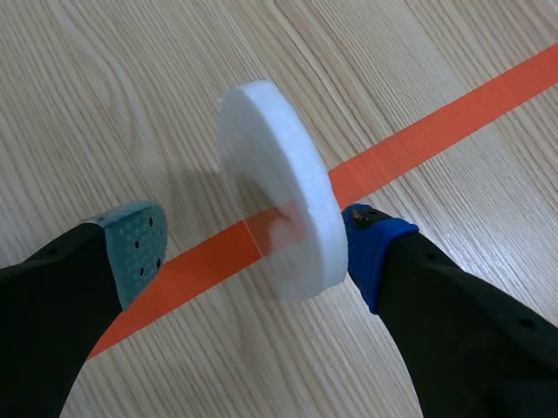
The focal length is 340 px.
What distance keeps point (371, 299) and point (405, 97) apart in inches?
4.88

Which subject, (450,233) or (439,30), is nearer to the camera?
(450,233)

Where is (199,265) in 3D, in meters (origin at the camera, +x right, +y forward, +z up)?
(-0.040, 0.160, -0.027)

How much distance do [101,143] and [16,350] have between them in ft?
0.39

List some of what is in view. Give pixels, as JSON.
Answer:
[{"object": "disc", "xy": [271, 174]}]

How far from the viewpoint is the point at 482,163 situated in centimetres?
18.4

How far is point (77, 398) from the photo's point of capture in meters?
0.14

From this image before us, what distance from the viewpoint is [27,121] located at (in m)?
0.17

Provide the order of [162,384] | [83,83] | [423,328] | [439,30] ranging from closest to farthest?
1. [423,328]
2. [162,384]
3. [83,83]
4. [439,30]

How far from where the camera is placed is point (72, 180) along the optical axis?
16.2 centimetres

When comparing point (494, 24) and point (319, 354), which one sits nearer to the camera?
point (319, 354)

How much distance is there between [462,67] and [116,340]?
0.23 meters

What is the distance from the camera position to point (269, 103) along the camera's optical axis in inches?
3.55

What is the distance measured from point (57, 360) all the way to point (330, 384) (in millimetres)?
113

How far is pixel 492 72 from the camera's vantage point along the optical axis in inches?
7.77

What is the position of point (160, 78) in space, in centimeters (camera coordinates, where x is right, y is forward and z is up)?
(-6.4, 17.7, 6.7)

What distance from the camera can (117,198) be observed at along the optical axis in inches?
6.39

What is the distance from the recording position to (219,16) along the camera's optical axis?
0.618 ft
